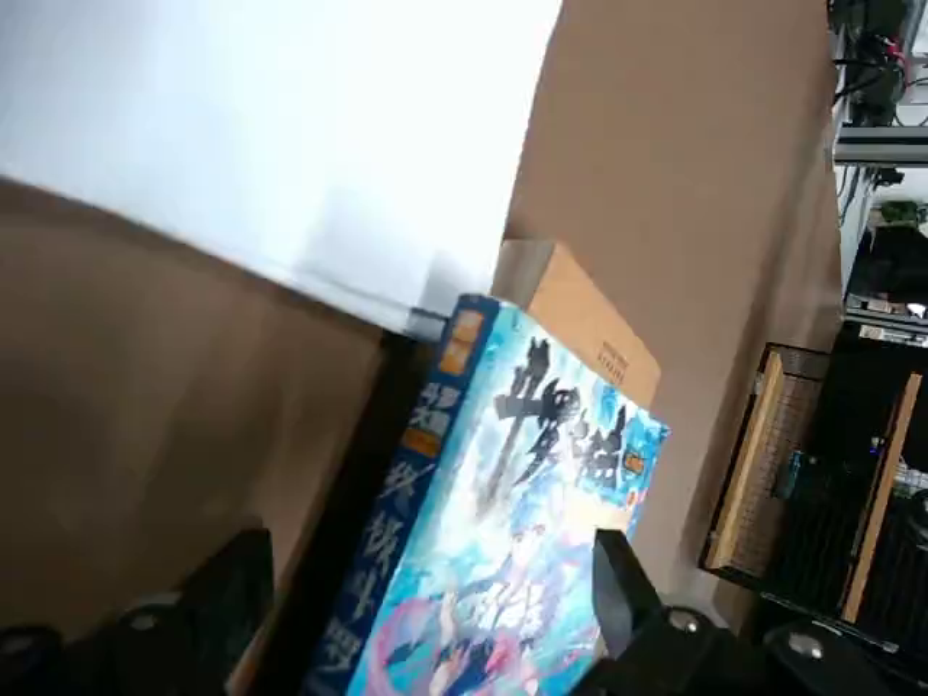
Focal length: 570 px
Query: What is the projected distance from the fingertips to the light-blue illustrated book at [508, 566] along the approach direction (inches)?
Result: 0.8
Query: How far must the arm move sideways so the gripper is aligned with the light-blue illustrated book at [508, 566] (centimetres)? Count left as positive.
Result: -2.1
